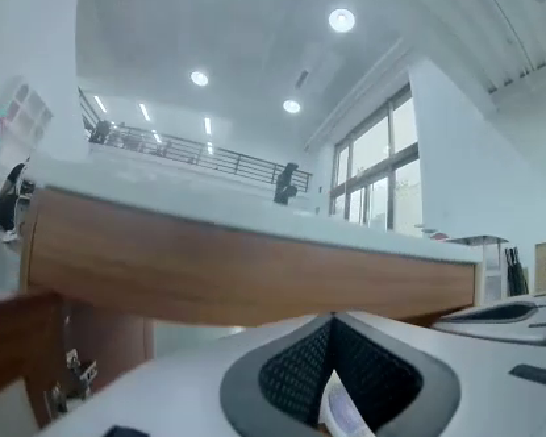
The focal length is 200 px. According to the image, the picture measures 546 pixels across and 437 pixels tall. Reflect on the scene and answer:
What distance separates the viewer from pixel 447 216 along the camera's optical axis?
194.4 cm

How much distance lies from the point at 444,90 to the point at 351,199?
10.815 feet

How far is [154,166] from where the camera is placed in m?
5.732

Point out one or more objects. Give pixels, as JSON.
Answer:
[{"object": "white bottle", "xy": [346, 420]}]

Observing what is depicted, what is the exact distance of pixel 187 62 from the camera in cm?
514.8

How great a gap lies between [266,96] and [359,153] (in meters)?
3.488

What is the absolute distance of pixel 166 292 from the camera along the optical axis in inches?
5.66

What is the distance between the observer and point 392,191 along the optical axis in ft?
11.342

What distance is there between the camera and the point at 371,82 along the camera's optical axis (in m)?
3.829

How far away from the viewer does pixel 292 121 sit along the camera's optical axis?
653.9 centimetres

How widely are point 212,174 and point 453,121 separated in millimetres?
6055

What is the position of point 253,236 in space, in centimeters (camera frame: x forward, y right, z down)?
(16.2, -1.6, 1.4)

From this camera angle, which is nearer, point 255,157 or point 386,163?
point 386,163

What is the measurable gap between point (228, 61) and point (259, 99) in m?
1.557

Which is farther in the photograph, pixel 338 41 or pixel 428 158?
pixel 338 41

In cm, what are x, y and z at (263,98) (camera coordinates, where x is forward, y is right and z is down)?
(596.6, -44.7, -385.5)

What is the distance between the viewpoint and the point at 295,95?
17.992ft

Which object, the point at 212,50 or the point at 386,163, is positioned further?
the point at 212,50
